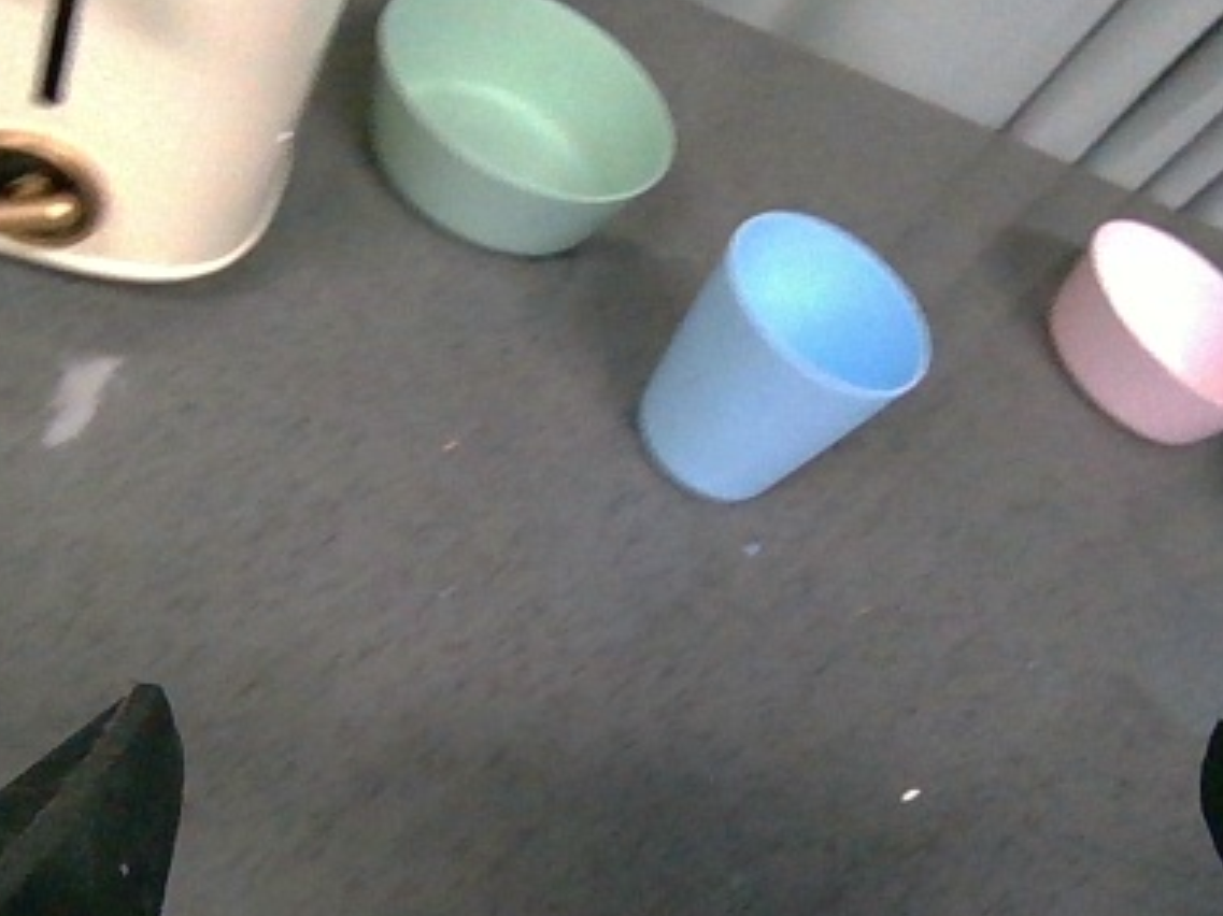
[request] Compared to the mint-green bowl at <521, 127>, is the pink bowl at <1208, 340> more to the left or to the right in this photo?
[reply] Right.
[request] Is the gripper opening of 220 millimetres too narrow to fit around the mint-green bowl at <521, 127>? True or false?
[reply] False.
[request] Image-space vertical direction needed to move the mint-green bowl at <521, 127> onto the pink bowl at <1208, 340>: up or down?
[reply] Down.
